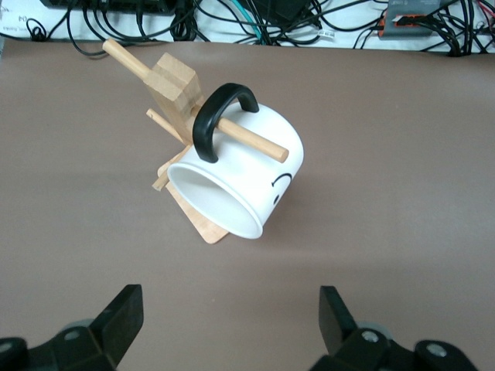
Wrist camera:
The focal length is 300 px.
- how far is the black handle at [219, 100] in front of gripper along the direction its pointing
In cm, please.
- Roughly 5.2 centimeters ahead of the tips.
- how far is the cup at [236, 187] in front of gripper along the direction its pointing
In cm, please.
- Roughly 5.8 centimeters ahead of the tips.
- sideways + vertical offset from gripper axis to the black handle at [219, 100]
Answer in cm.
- You'd move 1.1 centimeters left and 11.9 centimeters up.
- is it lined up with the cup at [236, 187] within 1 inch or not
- no
